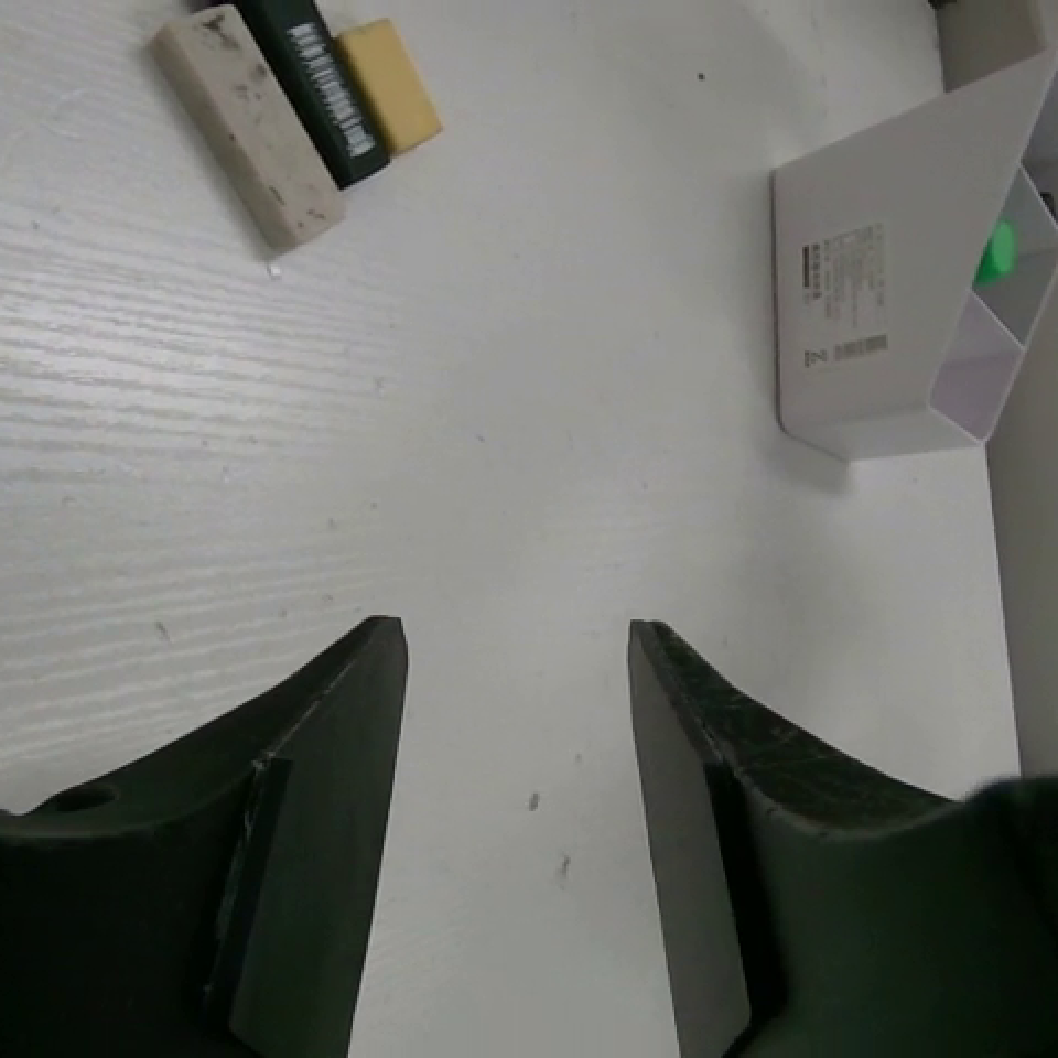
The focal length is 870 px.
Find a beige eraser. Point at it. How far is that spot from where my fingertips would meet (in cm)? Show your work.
Where the fingertips would meet: at (514, 635), depth ≈ 14.9 cm
Beige eraser: at (206, 54), depth ≈ 19.7 cm
Forward = object depth - fingertip depth = 19.7 - 14.9 = 4.8 cm
Right of the fingertips ≈ -7.3 cm
Down from the fingertips ≈ -12.9 cm
Total distance = √(forward² + right² + down²) = √(4.8² + (-7.3)² + (-12.9)²) = 15.6 cm
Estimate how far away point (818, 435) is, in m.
0.426
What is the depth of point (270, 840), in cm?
8.0
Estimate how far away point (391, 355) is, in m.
0.244
